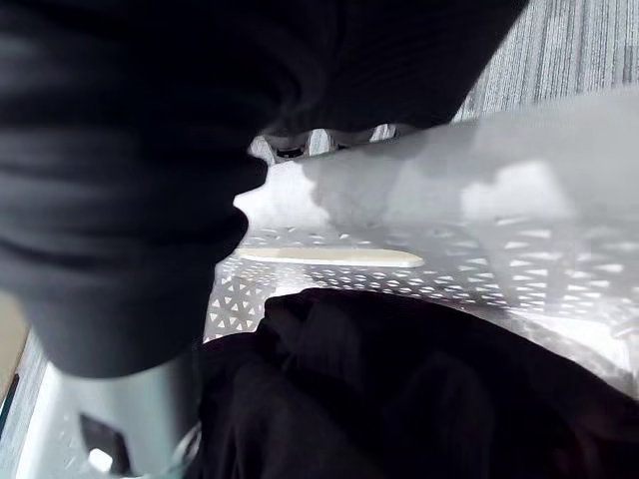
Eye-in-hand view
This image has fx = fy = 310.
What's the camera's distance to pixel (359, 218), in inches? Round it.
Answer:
Roughly 4 in.
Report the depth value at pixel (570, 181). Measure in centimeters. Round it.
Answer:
Looks like 7 cm.
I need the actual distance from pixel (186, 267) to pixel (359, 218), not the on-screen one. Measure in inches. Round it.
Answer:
That's roughly 2 in.
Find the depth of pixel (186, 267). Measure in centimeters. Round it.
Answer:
About 6 cm.
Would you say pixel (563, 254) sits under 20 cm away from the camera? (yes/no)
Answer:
yes
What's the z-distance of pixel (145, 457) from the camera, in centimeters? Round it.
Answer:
7 cm.
